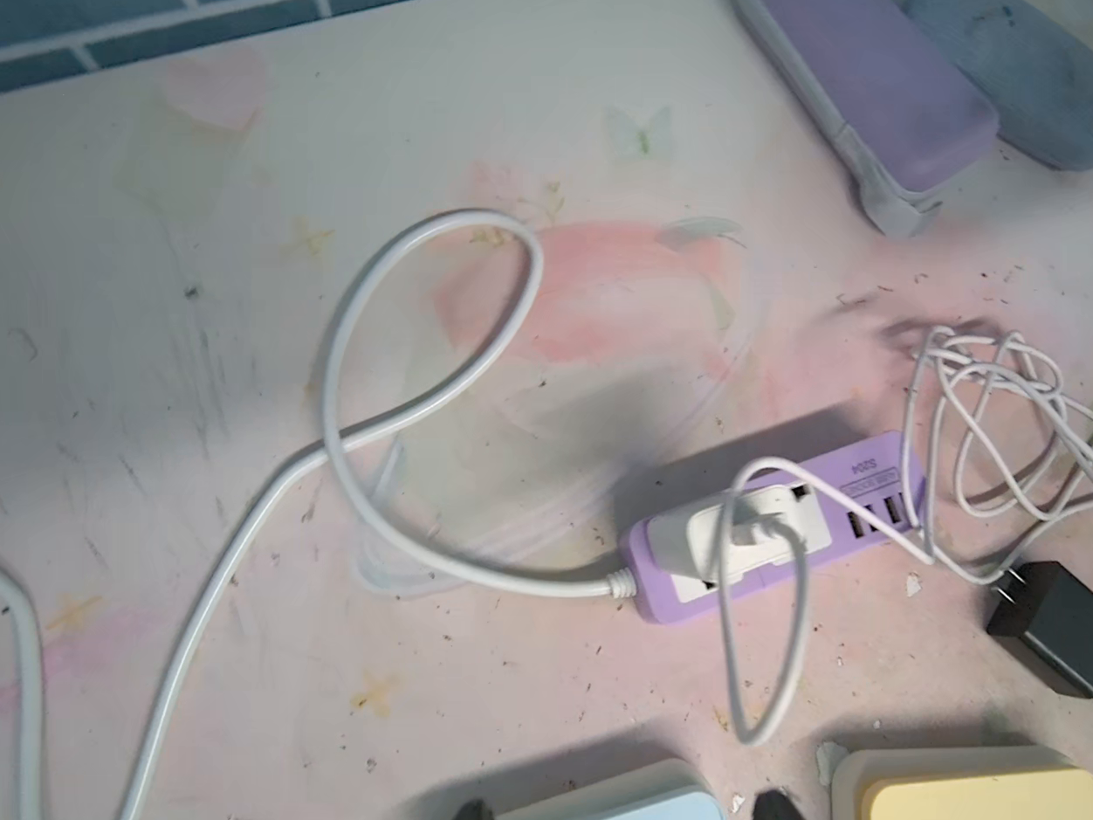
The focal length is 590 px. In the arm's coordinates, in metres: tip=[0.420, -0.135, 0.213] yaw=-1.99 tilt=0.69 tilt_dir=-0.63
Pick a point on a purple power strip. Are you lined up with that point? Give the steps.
Purple power strip: pixel (861, 466)
Where the gripper would land if it went straight down: (555, 665)
Gap right in the picture ≈ 0.150 m
Gap up in the picture ≈ 0.091 m
Picture right, in the arm's axes = (cos(yaw), sin(yaw)) = (cos(-1.99), sin(-1.99)) = (-0.407, -0.913)
Picture up, in the arm's axes = (-sin(yaw), cos(yaw)) = (0.913, -0.407)
Move = gap right × picture right + gap up × picture up = 0.150 × (-0.407, -0.913) + 0.091 × (0.913, -0.407) = (0.022, -0.174) m
Target = tip + move = (0.420, -0.135) + (0.022, -0.174) = (0.442, -0.309) m
Length of the move = √(0.022² + (-0.174)²) = 0.175 m
Lined up (within 0.02 m)? 0.175 ≥ 0.02, so no
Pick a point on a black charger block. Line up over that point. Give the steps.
Black charger block: pixel (1053, 623)
Where the gripper would land if it went straight down: (555, 665)
Gap right in the picture ≈ 0.256 m
Gap up in the picture ≈ 0.018 m
Picture right, in the arm's axes = (cos(yaw), sin(yaw)) = (cos(-1.99), sin(-1.99)) = (-0.407, -0.913)
Picture up, in the arm's axes = (-sin(yaw), cos(yaw)) = (0.913, -0.407)
Move = gap right × picture right + gap up × picture up = 0.256 × (-0.407, -0.913) + 0.018 × (0.913, -0.407) = (-0.088, -0.241) m
Target = tip + move = (0.420, -0.135) + (-0.088, -0.241) = (0.332, -0.376) m
Length of the move = √((-0.088)² + (-0.241)²) = 0.257 m
Lined up before moving (within 0.02 m)? 0.257 ≥ 0.02, so no
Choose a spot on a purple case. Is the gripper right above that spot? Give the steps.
Purple case: pixel (907, 120)
Where the gripper would land if it went straight down: (555, 665)
Gap right in the picture ≈ 0.181 m
Gap up in the picture ≈ 0.267 m
Picture right, in the arm's axes = (cos(yaw), sin(yaw)) = (cos(-1.99), sin(-1.99)) = (-0.407, -0.913)
Picture up, in the arm's axes = (-sin(yaw), cos(yaw)) = (0.913, -0.407)
Move = gap right × picture right + gap up × picture up = 0.181 × (-0.407, -0.913) + 0.267 × (0.913, -0.407) = (0.170, -0.274) m
Target = tip + move = (0.420, -0.135) + (0.170, -0.274) = (0.590, -0.409) m
Length of the move = √(0.170² + (-0.274)²) = 0.322 m
Lined up (within 0.02 m)? 0.322 ≥ 0.02, so no
